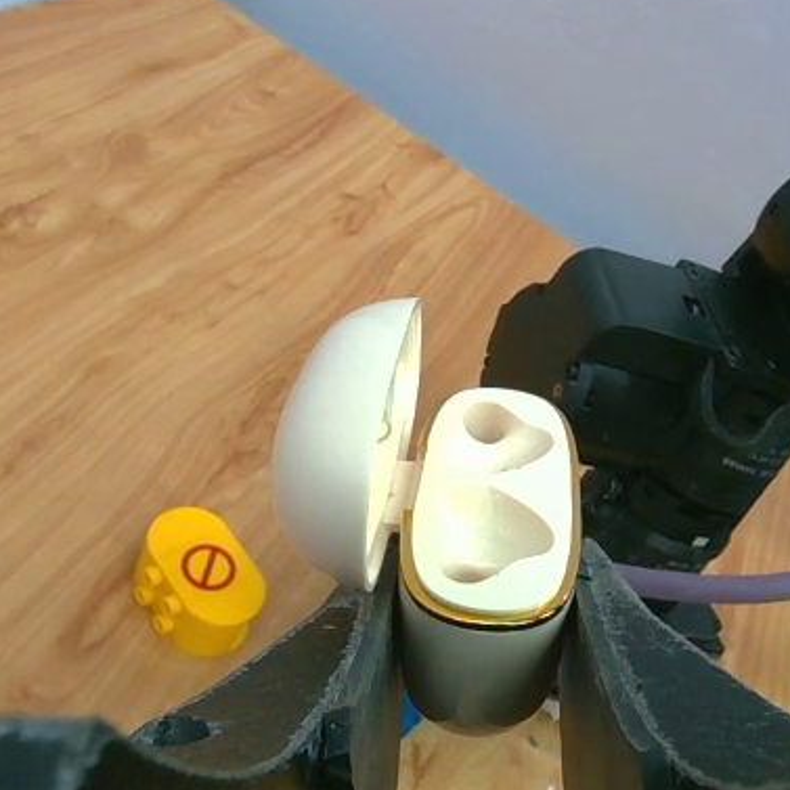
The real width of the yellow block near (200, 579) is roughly 6 cm.
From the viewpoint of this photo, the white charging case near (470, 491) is 12 cm away.
